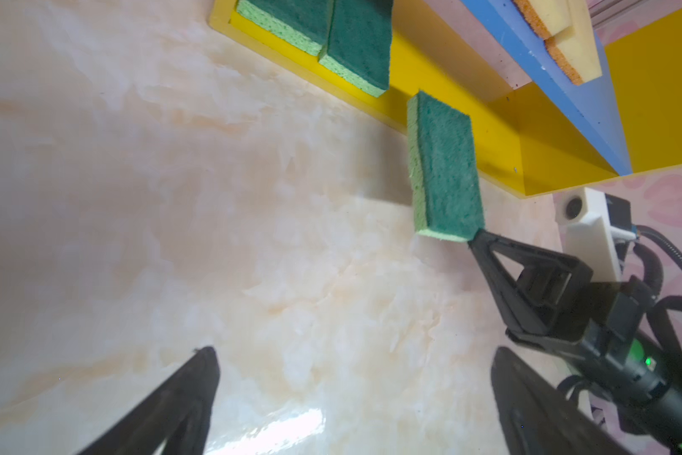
The side offset from the fingertips to the blue board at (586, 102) works out to 24.9 cm to the right.
The side offset from the fingertips to the dark green sponge at (355, 54) works out to 0.6 cm to the right.
In the camera picture, the vertical way to aim at the blue board is up.
